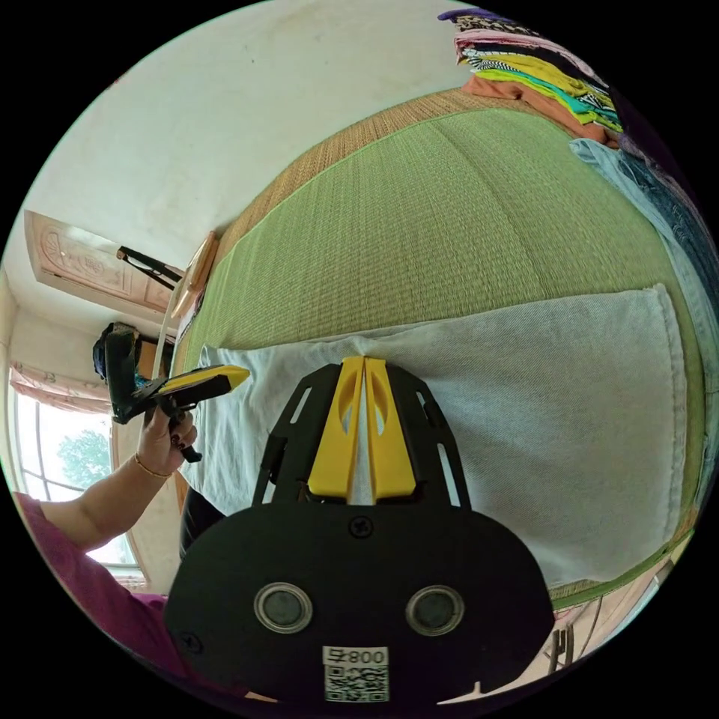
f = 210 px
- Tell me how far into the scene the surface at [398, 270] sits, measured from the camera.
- 0.236 m
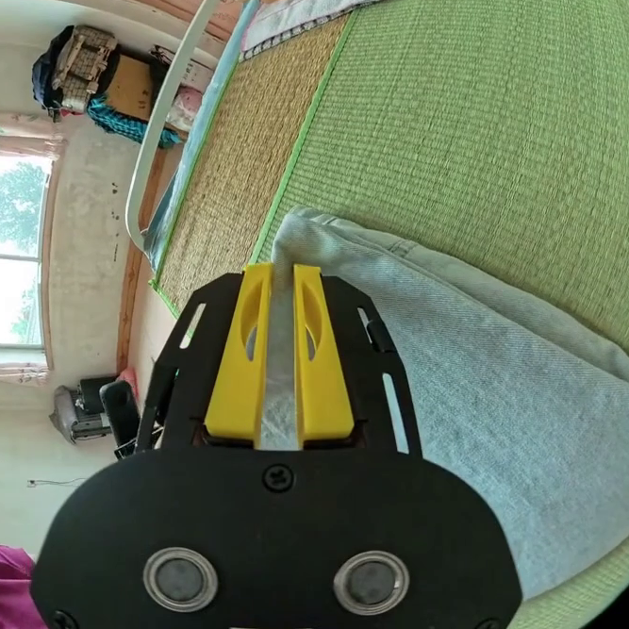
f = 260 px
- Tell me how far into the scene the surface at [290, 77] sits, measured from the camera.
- 0.327 m
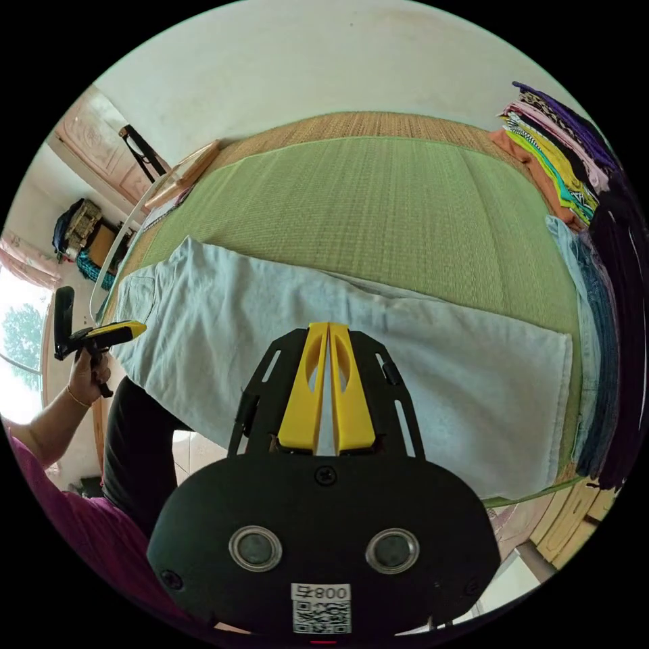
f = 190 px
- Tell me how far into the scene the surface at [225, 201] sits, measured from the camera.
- 0.444 m
